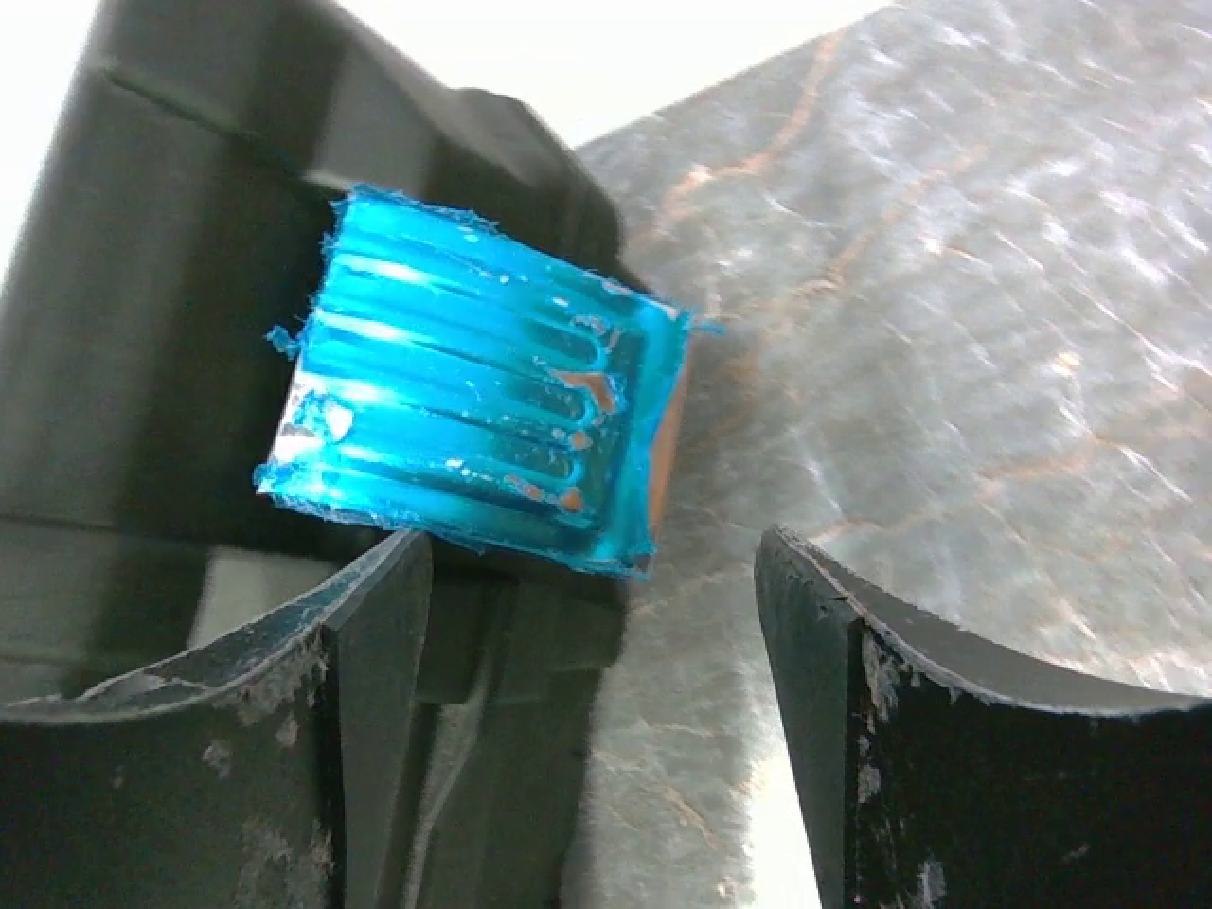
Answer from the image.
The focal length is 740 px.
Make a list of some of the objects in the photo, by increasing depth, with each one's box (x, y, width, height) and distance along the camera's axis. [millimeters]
- blue plastic packet: [254, 187, 441, 391], 147 mm
- black plastic bin: [0, 0, 634, 909], 154 mm

